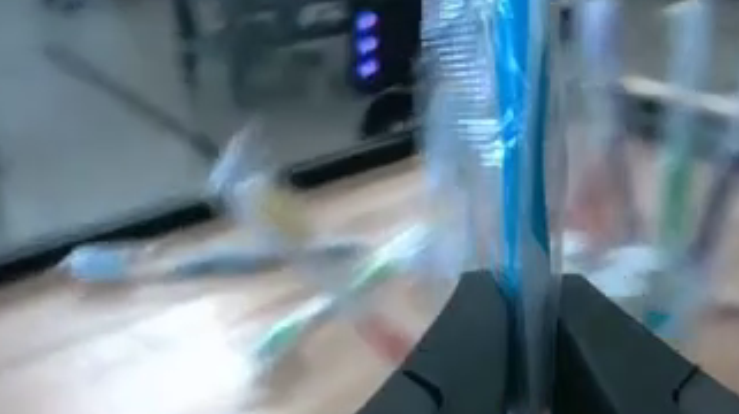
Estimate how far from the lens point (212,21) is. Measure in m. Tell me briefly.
Roughly 3.82 metres.

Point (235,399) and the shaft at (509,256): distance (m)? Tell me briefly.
I'd say 0.32 metres.

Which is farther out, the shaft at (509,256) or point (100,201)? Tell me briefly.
Probably point (100,201).

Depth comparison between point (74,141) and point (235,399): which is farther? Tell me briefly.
I think point (74,141).

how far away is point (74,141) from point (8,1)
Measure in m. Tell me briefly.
I get 0.75 metres.

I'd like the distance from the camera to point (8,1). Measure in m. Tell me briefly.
Roughly 3.58 metres.

